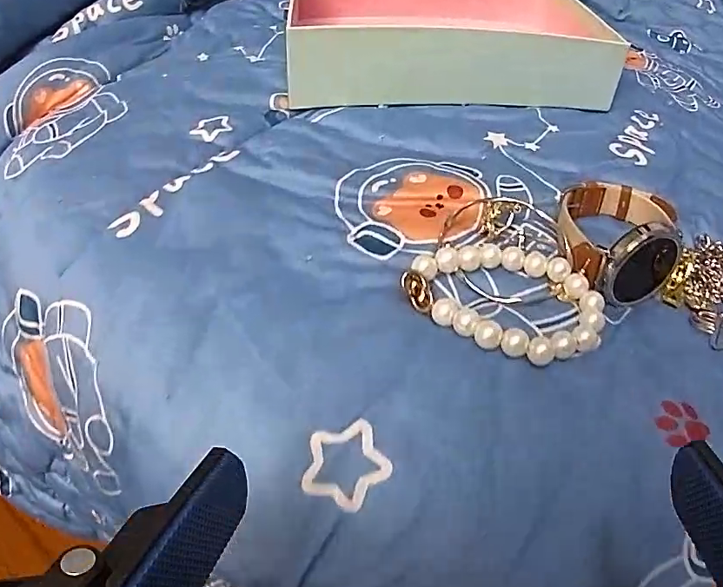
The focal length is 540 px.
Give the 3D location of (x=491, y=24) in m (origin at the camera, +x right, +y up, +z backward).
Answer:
(0.098, 0.220, -0.385)

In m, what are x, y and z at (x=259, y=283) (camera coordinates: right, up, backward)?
(-0.037, 0.004, -0.192)

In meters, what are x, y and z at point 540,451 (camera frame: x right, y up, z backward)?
(0.053, -0.048, -0.150)

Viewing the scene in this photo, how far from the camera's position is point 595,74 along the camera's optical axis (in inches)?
10.88

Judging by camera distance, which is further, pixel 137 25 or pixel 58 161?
pixel 137 25

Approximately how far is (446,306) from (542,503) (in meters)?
0.076

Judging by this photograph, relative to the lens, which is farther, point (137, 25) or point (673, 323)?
point (137, 25)

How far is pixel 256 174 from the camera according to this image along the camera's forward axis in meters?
0.237

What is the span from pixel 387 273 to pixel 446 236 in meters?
0.034

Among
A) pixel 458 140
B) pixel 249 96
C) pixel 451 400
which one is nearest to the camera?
pixel 451 400

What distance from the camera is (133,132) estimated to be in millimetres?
257

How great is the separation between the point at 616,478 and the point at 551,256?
0.099m

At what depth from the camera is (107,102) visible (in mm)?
276

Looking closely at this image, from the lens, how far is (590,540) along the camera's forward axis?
131 millimetres

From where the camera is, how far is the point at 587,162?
258 mm

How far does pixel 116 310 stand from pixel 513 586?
16.2 centimetres

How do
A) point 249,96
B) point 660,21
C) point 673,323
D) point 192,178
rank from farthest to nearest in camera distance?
point 660,21 > point 249,96 > point 192,178 > point 673,323

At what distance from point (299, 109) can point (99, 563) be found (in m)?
0.261

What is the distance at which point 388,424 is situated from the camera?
15.7 cm

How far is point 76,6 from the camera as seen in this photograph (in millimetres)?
318

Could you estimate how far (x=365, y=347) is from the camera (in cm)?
17.5

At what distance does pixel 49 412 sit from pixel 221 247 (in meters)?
0.117
